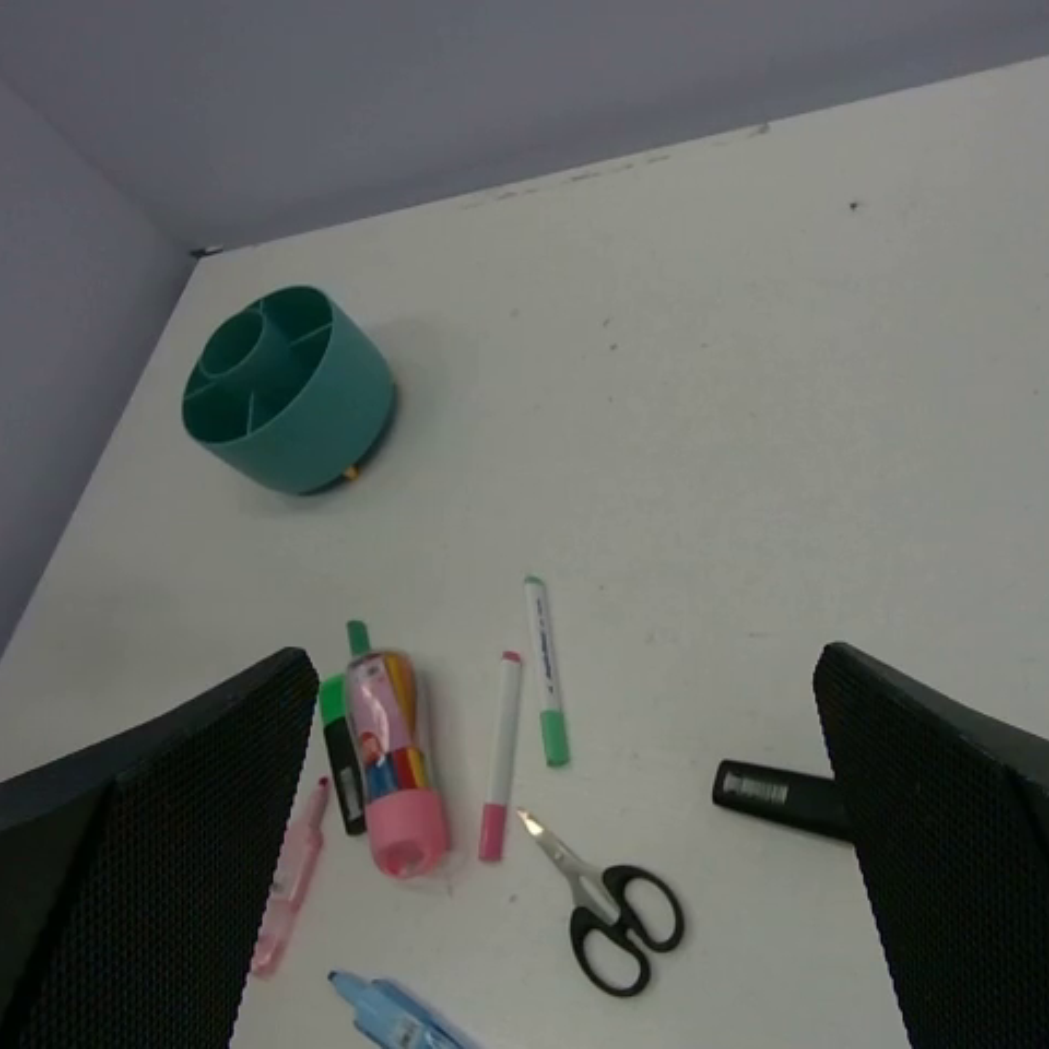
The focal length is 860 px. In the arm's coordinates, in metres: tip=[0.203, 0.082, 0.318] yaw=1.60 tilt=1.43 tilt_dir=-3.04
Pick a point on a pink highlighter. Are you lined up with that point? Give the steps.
Pink highlighter: at (300, 851)
Where the gripper would land if lowered vertically: (876, 888)
Error right in the image ≈ -0.335 m
Error up in the image ≈ 0.043 m
Image right, in the arm's axes = (cos(yaw), sin(yaw)) = (cos(1.60), sin(1.60)) = (-0.029, 1.000)
Image up, in the arm's axes = (-sin(yaw), cos(yaw)) = (-1.000, -0.029)
Move = error right · image right + error up · image up = -0.335 · (-0.029, 1.000) + 0.043 · (-1.000, -0.029) = (-0.033, -0.336) m
Target = tip + move = (0.203, 0.082) + (-0.033, -0.336) = (0.170, -0.254) m
Length of the move = √((-0.033)² + (-0.336)²) = 0.338 m
Lined up (within 0.02 m)? 0.338 ≥ 0.02, so no
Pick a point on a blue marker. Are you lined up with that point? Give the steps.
Blue marker: at (392, 1017)
Where the gripper would land if lowered vertically: (876, 888)
Error right in the image ≈ -0.254 m
Error up in the image ≈ -0.049 m
Image right, in the arm's axes = (cos(yaw), sin(yaw)) = (cos(1.60), sin(1.60)) = (-0.029, 1.000)
Image up, in the arm's axes = (-sin(yaw), cos(yaw)) = (-1.000, -0.029)
Move = error right · image right + error up · image up = -0.254 · (-0.029, 1.000) + (-0.049) · (-1.000, -0.029) = (0.056, -0.253) m
Target = tip + move = (0.203, 0.082) + (0.056, -0.253) = (0.259, -0.171) m
Length of the move = √(0.056² + (-0.253)²) = 0.259 m
Lined up (within 0.02 m)? 0.259 ≥ 0.02, so no
